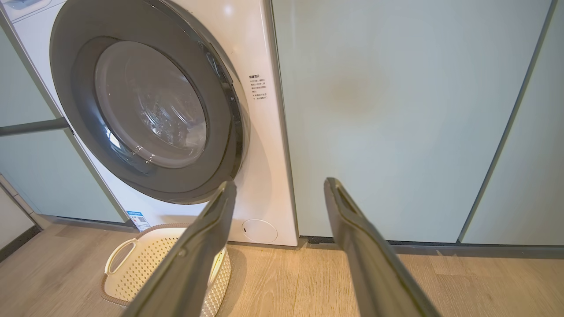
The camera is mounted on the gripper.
- is the basket located at [145, 259] closer than 1000 mm to the camera
Return a boolean.
- True
- If I'm looking through this camera, how far away is pixel [295, 255]? (Unit: millimeters)
- Roughly 665 mm.
- Estimate the distance from the camera to the door located at [149, 110]. (Unit: millimeters)
- Roughly 526 mm.
- how far between the door located at [149, 110] and the basket located at [145, 259]
(Unit: millimeters)
- Roughly 441 mm.
- What is the range offset of pixel [240, 173] behind pixel [252, 25]? (Unit: millimeters)
- Roughly 180 mm.
